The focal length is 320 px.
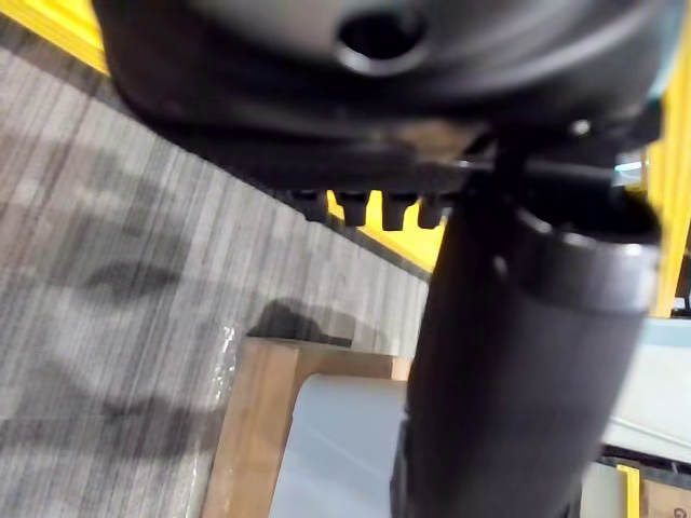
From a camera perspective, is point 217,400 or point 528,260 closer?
point 528,260

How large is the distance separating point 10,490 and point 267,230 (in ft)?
1.998

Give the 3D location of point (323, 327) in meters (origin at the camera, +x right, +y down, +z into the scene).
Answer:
(-0.104, 0.145, 0.934)

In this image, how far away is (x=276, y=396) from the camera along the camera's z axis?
614 mm

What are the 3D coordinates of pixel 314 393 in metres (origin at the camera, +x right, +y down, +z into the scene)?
(-0.078, 0.202, 0.566)

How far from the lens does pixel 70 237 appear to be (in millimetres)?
524

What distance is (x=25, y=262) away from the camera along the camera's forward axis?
0.482 metres

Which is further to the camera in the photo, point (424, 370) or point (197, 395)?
point (197, 395)

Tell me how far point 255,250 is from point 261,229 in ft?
0.180

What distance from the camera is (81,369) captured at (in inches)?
20.85

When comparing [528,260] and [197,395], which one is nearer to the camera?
[528,260]

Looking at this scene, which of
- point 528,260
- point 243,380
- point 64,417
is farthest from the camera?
point 243,380

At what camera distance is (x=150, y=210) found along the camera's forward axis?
607 mm

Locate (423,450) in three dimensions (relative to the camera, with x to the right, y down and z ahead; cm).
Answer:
(1.3, 3.5, 6.6)

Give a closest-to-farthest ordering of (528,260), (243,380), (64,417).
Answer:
(528,260) < (64,417) < (243,380)

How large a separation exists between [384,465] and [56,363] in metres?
0.524

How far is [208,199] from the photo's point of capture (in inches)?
26.77

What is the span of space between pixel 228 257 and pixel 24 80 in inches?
16.22

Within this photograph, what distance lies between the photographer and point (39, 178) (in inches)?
19.50

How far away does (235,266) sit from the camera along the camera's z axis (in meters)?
0.729

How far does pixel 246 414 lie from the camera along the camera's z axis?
2.166 feet

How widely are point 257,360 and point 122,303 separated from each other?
0.860ft

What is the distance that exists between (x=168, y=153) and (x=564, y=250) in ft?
2.420
